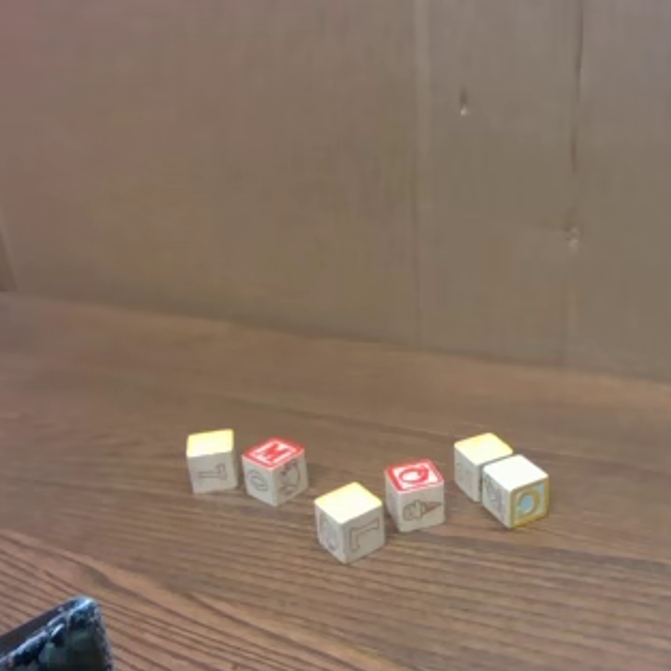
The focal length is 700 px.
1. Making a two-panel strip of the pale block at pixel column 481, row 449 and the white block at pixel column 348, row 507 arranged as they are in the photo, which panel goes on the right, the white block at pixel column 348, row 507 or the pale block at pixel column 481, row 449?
The pale block
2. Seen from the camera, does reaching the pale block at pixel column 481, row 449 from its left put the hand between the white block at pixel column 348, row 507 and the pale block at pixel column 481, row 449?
Yes
